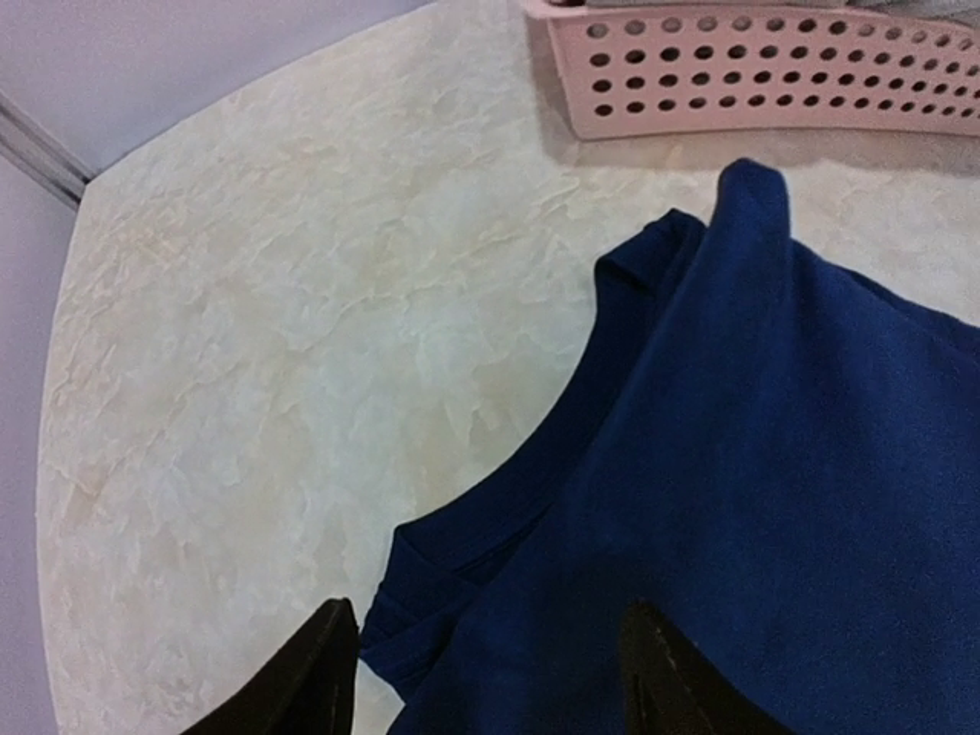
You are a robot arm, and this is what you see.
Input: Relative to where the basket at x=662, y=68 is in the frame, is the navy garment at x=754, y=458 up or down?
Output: down
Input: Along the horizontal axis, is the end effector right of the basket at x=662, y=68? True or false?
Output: False
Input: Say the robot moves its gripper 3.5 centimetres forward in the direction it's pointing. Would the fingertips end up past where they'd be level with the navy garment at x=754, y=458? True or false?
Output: False
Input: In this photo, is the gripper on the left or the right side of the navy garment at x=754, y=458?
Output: left
